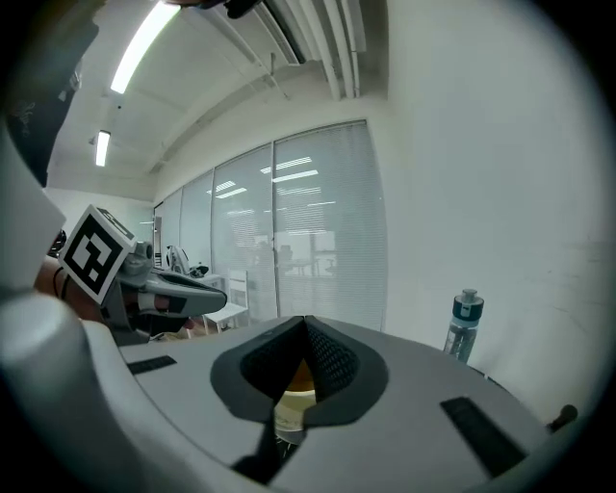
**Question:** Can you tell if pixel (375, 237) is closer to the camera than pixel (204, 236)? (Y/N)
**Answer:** Y

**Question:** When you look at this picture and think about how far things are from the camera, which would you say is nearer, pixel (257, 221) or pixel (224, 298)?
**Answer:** pixel (224, 298)

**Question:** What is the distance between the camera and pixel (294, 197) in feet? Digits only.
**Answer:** 4.7

